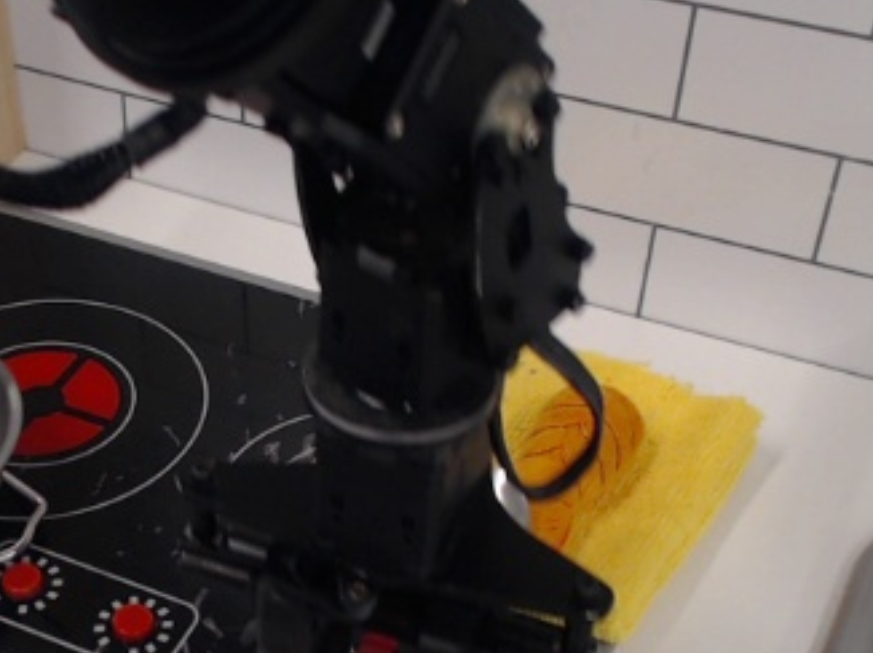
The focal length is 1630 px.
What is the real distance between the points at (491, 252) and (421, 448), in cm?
4.7
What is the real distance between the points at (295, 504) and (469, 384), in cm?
5.8
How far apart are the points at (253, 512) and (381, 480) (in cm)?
3.9
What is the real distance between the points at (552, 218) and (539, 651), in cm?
10.4
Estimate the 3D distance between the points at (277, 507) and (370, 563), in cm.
2.7
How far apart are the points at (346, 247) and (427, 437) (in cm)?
4.1
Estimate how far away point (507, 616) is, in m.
0.371
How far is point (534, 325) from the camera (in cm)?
32.2
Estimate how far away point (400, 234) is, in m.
0.310
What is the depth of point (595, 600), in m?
0.349
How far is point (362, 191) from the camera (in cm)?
32.8
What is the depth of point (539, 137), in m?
0.285
